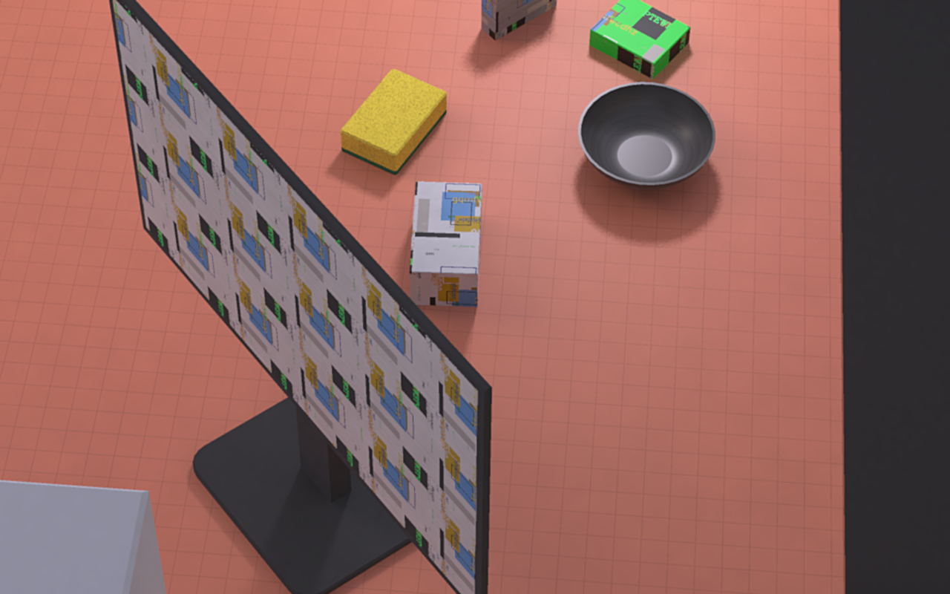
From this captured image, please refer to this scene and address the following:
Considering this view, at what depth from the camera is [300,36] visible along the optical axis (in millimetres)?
2989

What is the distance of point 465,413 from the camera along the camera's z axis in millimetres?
2106

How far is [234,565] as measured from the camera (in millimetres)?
2537

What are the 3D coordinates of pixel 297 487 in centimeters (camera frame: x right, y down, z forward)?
(-18.1, 19.4, 258.3)

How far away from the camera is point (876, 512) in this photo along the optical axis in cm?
357.3

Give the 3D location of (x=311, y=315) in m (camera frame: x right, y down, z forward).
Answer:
(-0.149, 0.017, 2.312)

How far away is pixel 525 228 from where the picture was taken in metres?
2.81

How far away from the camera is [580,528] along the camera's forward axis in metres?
2.57

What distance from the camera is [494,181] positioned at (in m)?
2.85

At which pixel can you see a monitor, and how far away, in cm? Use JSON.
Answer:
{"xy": [311, 343], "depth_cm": 235.0}

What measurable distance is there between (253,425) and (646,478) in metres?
0.41

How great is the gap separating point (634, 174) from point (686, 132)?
8.2 centimetres

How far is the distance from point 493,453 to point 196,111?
53.5cm

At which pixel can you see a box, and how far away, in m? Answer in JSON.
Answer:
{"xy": [640, 36], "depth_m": 2.955}

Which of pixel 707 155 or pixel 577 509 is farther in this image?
pixel 707 155

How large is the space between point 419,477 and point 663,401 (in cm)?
46.3

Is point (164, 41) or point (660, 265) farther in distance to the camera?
point (660, 265)

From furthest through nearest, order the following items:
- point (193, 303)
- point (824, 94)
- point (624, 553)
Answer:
point (824, 94), point (193, 303), point (624, 553)

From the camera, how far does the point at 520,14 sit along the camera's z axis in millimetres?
2985
